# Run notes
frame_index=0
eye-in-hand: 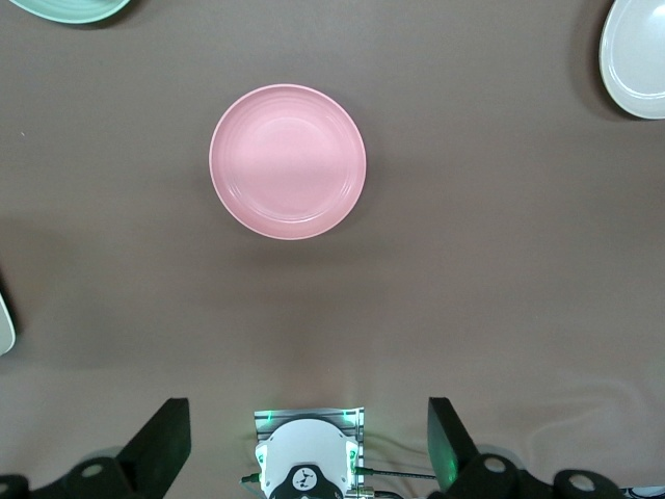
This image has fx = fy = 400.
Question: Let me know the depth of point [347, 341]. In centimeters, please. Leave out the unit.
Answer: 65.3

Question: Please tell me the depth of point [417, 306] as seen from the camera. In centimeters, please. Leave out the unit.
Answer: 63.3

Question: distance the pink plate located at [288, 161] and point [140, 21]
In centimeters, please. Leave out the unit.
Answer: 23.0

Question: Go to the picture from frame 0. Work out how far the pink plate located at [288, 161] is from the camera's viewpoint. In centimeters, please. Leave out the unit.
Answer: 53.2

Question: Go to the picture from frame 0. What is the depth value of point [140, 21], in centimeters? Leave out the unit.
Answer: 46.0

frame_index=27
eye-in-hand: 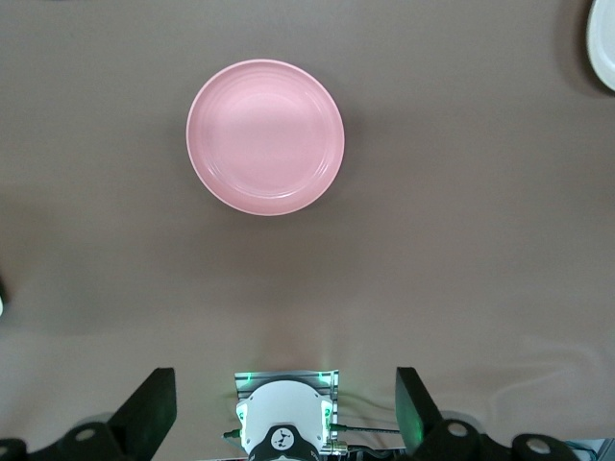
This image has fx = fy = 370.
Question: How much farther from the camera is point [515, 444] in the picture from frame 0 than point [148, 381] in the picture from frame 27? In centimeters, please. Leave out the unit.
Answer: 63.5

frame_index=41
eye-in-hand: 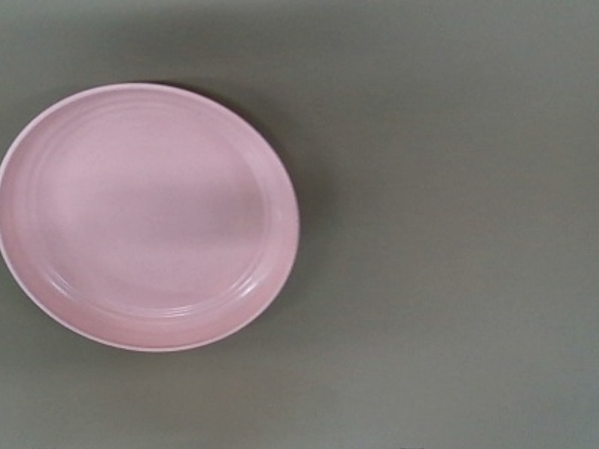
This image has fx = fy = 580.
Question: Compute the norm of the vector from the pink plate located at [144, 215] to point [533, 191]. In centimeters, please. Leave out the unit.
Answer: 27.6

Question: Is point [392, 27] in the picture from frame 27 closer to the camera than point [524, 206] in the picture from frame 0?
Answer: yep

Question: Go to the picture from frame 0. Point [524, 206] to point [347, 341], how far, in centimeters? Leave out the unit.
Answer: 33.7

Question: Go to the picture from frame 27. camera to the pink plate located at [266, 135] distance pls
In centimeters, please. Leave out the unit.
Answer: 48.9

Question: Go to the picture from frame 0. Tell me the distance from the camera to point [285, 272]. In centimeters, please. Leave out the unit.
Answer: 59.9

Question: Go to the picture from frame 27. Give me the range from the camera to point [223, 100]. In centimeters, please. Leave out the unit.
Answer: 46.2

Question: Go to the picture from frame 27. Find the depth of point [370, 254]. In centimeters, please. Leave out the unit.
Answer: 58.3

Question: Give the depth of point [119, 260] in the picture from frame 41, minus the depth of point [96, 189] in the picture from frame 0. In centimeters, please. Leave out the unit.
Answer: -12.8

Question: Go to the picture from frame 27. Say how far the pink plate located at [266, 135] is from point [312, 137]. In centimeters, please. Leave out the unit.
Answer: 6.1

